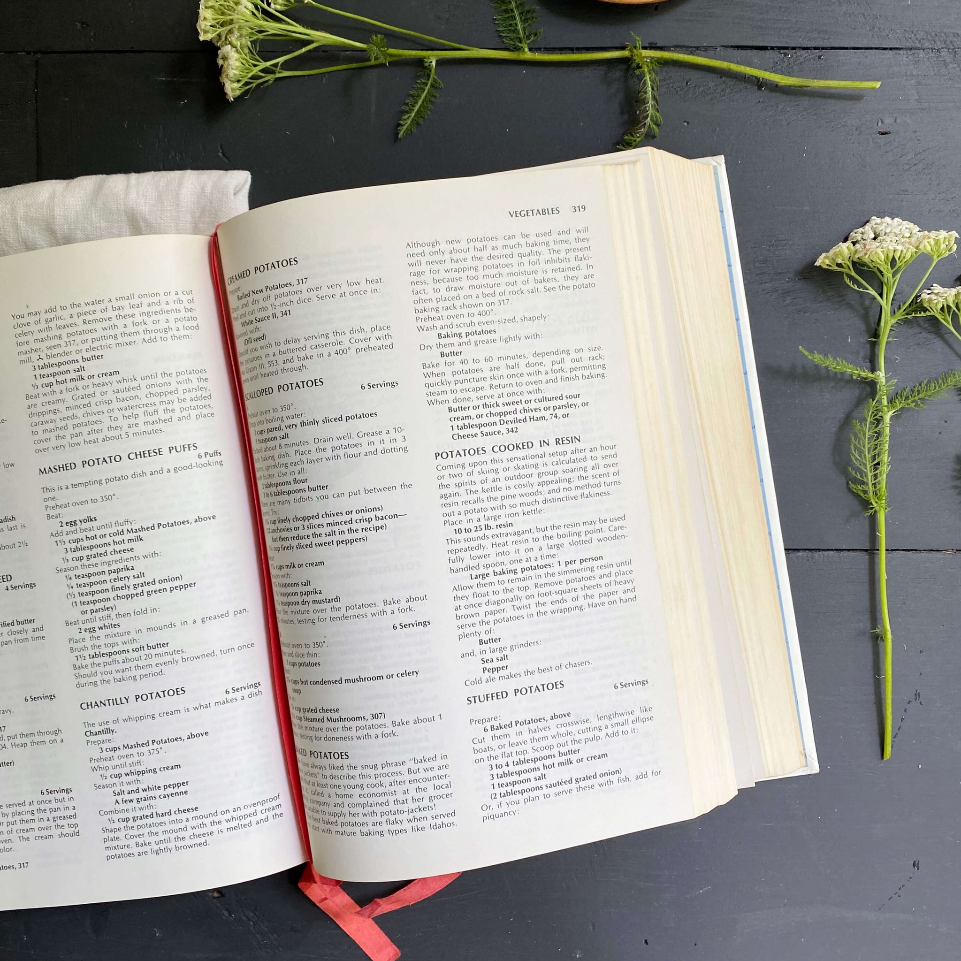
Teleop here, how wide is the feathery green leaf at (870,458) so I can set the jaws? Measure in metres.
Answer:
0.015 m
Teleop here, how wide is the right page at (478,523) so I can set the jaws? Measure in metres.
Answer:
0.146 m
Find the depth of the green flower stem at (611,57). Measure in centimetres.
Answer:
36.5 cm
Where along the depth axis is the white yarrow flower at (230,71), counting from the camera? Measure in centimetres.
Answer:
35.3 cm
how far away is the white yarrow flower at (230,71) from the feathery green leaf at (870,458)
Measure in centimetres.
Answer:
27.6 cm
